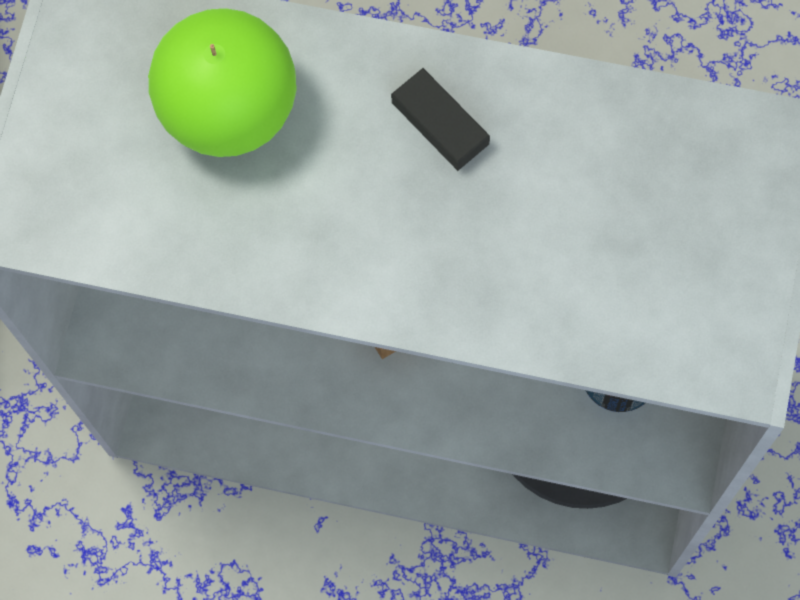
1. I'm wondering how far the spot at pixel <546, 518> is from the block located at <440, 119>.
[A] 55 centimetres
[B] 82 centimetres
[A]
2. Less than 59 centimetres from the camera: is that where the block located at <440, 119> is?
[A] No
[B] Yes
[A]
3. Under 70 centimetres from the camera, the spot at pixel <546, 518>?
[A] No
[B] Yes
[A]
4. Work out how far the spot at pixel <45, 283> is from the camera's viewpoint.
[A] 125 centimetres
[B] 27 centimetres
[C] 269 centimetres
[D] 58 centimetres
[A]
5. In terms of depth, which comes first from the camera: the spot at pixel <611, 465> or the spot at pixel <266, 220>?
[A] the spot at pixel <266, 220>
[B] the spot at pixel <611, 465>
[A]
